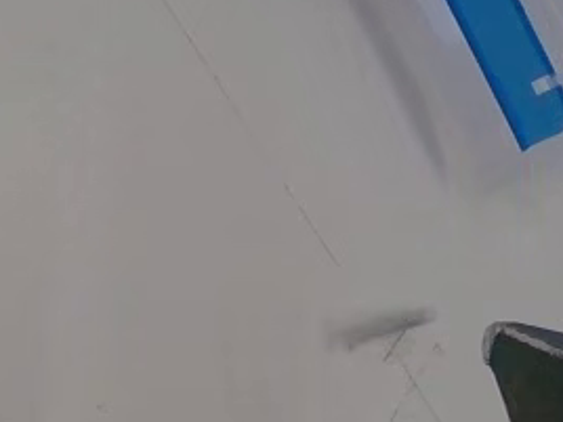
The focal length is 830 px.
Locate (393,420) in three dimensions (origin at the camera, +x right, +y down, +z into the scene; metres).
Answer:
(0.028, 0.054, 0.216)

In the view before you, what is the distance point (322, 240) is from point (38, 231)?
88 millimetres

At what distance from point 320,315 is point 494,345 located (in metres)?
0.109

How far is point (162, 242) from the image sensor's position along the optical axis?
18.5 centimetres

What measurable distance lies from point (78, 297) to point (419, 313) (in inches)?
4.53

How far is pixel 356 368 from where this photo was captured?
0.215m

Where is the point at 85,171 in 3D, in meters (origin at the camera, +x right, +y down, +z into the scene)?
(-0.042, -0.009, 0.176)

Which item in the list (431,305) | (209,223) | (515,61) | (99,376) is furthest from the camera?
(515,61)

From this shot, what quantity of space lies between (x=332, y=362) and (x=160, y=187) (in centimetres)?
6.1

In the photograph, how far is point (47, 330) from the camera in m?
0.153

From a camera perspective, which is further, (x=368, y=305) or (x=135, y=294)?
(x=368, y=305)

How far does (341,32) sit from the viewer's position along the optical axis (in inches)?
10.85

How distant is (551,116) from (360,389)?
5.89 inches

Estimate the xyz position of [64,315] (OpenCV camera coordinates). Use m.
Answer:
(-0.042, 0.020, 0.157)

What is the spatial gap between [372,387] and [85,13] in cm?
11.6

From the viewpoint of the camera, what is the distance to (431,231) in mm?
268

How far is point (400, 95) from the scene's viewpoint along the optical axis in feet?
0.933

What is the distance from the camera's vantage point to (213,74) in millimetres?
221

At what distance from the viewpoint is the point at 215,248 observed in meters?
0.196

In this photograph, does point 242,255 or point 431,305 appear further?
point 431,305

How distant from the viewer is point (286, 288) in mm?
208

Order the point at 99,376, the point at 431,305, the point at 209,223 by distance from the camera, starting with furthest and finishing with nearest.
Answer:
the point at 431,305 > the point at 209,223 > the point at 99,376

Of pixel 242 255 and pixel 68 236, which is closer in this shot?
pixel 68 236
